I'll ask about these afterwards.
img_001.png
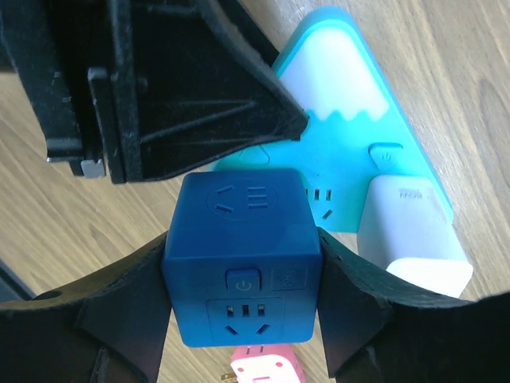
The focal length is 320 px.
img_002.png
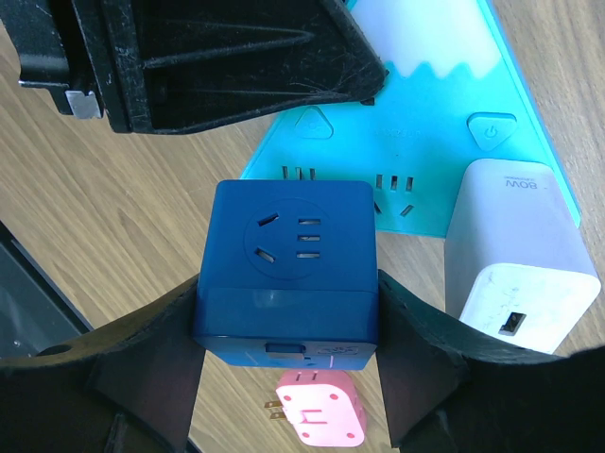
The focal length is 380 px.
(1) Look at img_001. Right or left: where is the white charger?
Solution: right
